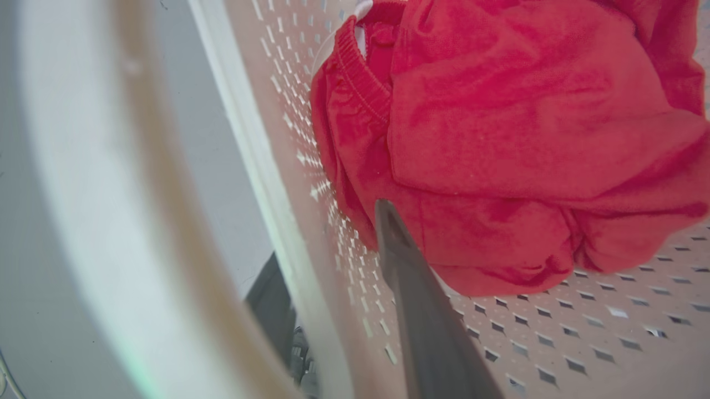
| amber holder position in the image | not in this picture |
| point-to-point distance the spot at pixel (485, 42)–the spot at pixel (526, 186) | 0.11 m |
| pixel of the crumpled red garment | (516, 127) |
